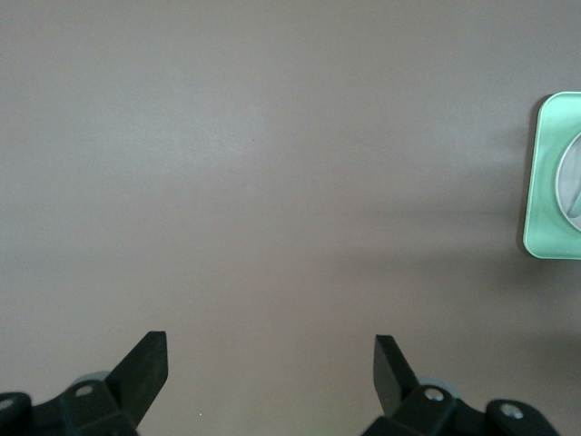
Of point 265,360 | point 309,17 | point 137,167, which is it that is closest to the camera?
point 309,17

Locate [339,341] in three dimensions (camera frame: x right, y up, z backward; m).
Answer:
(0.082, -0.212, -0.620)

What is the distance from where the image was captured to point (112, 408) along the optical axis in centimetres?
9.9

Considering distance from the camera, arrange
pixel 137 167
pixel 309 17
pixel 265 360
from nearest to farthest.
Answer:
1. pixel 309 17
2. pixel 137 167
3. pixel 265 360

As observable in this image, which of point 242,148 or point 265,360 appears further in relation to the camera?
point 265,360

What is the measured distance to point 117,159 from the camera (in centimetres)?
58.7

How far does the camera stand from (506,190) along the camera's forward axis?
1.892ft

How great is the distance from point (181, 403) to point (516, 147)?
0.736 m

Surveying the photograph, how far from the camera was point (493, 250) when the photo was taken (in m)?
0.591

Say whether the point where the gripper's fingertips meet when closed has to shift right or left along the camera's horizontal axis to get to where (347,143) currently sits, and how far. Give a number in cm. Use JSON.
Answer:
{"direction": "right", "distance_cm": 9.8}

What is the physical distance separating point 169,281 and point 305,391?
316mm

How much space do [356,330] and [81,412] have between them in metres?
0.563

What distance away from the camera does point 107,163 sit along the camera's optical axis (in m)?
0.589

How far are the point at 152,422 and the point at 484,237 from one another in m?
0.687

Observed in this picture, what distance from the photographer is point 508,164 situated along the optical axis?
0.571m

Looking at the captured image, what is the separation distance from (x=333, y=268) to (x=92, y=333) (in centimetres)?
45.2

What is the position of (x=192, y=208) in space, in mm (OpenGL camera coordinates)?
(-170, 23, -596)

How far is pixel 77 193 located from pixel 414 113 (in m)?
0.579

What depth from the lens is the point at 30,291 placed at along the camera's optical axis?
625 millimetres

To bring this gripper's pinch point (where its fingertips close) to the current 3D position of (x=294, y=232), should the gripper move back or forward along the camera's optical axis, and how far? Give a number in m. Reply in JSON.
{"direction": "forward", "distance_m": 0.432}

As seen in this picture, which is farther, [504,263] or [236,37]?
[504,263]

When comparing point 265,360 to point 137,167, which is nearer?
point 137,167

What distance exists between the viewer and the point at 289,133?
0.574 meters

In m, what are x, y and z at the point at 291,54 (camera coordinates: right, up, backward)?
(-0.002, 0.265, -0.557)

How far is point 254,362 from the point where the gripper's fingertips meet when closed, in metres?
0.508

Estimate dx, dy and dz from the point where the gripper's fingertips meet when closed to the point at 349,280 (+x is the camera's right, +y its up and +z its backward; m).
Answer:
(0.108, -0.038, -0.441)

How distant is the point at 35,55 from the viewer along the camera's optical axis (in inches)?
22.32
